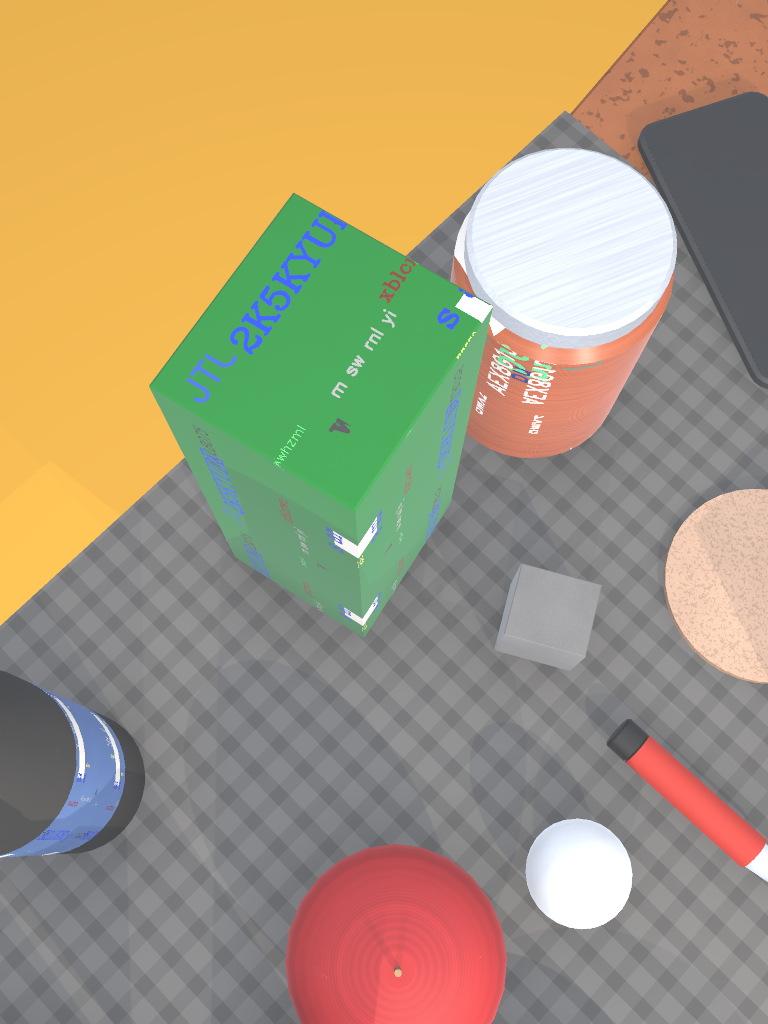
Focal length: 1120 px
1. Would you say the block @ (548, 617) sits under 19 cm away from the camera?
no
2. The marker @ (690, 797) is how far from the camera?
Roughly 47.0 cm.
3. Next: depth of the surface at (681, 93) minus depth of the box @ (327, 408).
Around 27.0 cm deeper.
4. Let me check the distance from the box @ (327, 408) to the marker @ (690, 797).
Roughly 25.8 cm in a straight line.
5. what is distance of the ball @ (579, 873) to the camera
Close to 43.5 cm.
